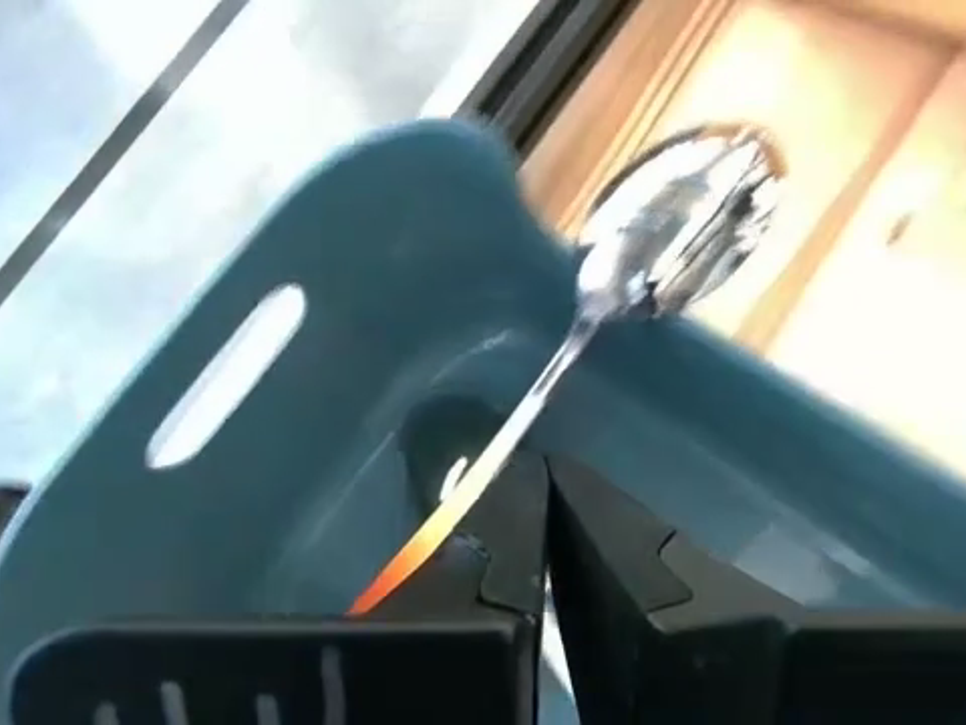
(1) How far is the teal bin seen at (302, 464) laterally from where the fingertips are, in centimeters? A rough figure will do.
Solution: It's 6 cm to the left.
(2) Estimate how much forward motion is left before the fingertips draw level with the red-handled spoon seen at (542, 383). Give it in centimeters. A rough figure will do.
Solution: About 5 cm, forward only.
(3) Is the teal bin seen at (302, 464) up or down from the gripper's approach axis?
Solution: Move down.
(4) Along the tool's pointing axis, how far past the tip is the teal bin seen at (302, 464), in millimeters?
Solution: Approx. 60 mm.
